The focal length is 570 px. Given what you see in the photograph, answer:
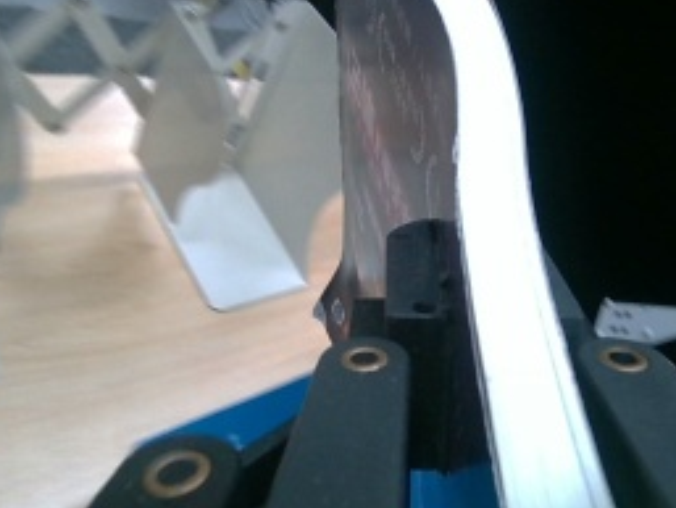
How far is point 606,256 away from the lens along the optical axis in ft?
3.059

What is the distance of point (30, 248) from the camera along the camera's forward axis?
393 mm

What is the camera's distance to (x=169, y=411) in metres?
0.366

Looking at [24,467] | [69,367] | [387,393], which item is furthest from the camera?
[69,367]

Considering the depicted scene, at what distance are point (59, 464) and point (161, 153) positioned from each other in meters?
0.207

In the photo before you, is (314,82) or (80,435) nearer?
(80,435)

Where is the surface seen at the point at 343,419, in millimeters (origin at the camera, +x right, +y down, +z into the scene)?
(1, 18, 63)

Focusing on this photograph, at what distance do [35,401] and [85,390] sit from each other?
2.5 cm

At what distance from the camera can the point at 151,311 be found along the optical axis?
401mm

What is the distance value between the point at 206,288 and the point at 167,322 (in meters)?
0.040

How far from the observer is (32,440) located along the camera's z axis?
32.6 centimetres

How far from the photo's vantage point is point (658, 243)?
34.12 inches

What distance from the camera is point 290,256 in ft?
1.578

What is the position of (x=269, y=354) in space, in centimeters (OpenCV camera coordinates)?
(-4.8, 7.2, 42.0)

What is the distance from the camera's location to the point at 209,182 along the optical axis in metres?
0.375

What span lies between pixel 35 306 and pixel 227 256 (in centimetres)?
13.4

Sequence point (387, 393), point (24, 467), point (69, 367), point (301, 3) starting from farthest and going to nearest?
point (301, 3) → point (69, 367) → point (24, 467) → point (387, 393)

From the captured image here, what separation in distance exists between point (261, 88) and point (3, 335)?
247mm

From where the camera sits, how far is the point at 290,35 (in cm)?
42.6

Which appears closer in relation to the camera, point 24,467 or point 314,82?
point 24,467

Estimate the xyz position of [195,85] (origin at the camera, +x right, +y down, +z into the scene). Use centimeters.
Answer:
(-8.7, -10.5, 36.3)

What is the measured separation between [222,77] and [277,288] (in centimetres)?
17.5

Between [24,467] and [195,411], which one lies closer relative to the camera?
[24,467]
